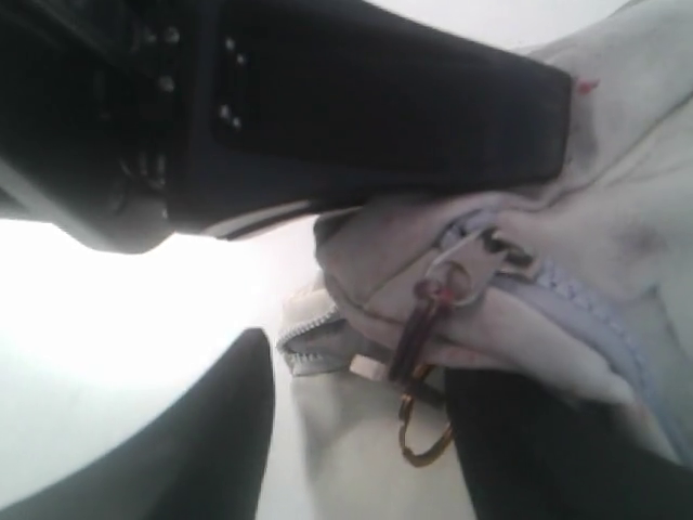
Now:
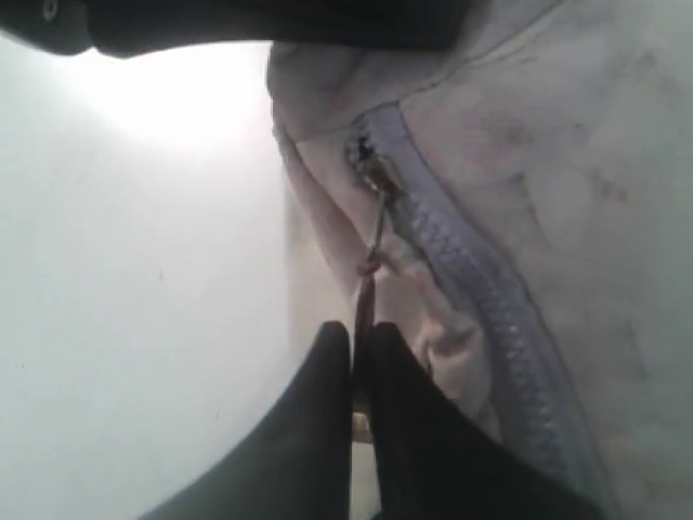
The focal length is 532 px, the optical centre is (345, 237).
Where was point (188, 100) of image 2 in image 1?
[174, 339]
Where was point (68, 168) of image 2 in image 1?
[29, 422]
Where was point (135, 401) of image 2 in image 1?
out of view
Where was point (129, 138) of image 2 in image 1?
[105, 383]
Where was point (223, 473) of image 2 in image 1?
on the gripper
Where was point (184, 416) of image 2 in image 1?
out of view
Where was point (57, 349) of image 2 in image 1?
out of view
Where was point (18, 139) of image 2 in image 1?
out of view
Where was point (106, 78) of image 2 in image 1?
[82, 323]
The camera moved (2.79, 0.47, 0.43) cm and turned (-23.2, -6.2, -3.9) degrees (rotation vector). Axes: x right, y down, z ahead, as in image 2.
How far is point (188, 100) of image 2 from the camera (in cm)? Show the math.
Same point in image 1: (174, 339)
Lens distortion: small
With the camera's turn undone = (174, 339) rotated by (23.2, 6.2, 3.9) degrees = (236, 111)
Parallax in x = 236 - 188 = 48 px
Pixels from centre = 236 - 345 = -109 px
Depth = (focal length * move right - pixels from centre * move ahead) / parallax = (532 * 2.79 - (-109) * 0.43) / 48 = (1484.28 - (-46.87)) / 48 = 1531.15 / 48 = 31.9 cm
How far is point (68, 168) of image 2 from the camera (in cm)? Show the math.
Same point in image 1: (29, 422)
Lens distortion: small
With the camera's turn undone = (29, 422) rotated by (23.2, 6.2, 3.9) degrees = (111, 178)
Parallax in x = 111 - 68 = 43 px
Pixels from centre = 111 - 345 = -234 px
Depth = (focal length * move right - pixels from centre * move ahead) / parallax = (532 * 2.79 - (-234) * 0.43) / 43 = (1484.28 - (-100.62)) / 43 = 1584.9 / 43 = 36.9 cm
